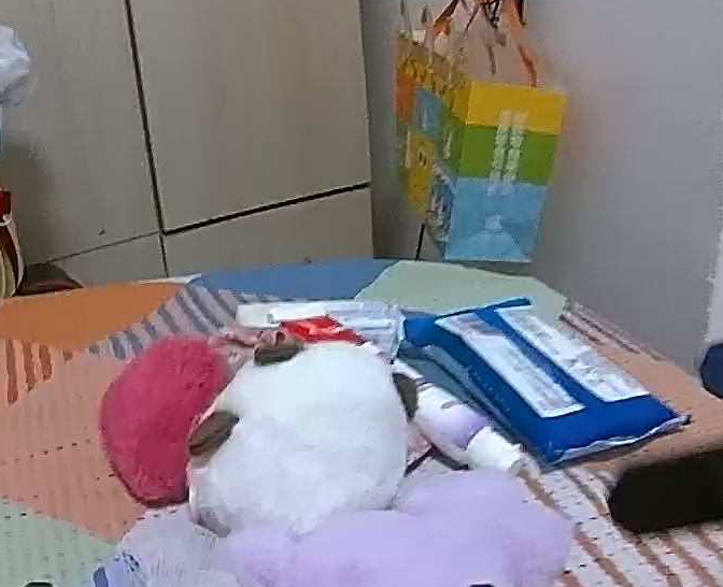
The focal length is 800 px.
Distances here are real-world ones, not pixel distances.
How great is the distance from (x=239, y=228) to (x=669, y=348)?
64.3 cm

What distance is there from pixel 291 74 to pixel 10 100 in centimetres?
48.4

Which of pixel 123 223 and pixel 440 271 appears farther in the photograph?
pixel 123 223

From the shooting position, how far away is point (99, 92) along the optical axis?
38.80 inches

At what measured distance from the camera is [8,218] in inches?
31.08

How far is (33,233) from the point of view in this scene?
3.260 ft

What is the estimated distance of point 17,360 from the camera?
0.421 metres

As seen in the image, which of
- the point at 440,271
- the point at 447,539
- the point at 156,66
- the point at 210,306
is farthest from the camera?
the point at 156,66

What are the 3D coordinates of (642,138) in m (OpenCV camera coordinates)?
(0.276, -0.156, 0.744)

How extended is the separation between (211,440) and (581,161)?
0.676 metres

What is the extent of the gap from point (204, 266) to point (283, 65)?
312 mm

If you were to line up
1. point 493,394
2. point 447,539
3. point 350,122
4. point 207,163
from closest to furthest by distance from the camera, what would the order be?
point 447,539 → point 493,394 → point 207,163 → point 350,122

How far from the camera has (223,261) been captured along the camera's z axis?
116.1 centimetres

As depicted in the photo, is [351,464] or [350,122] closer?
[351,464]

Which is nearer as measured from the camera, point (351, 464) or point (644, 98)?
point (351, 464)

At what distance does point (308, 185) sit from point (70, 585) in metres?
0.975

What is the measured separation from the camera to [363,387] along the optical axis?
0.854 ft

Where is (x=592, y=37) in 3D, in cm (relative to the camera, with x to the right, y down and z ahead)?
(24.0, -26.6, 77.5)

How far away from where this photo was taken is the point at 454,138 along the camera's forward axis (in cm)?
81.9

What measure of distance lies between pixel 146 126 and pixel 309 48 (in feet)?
0.861

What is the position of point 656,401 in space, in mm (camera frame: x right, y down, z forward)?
(136, 45, 349)

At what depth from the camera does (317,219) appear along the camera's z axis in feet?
4.021

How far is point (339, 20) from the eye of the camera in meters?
1.136
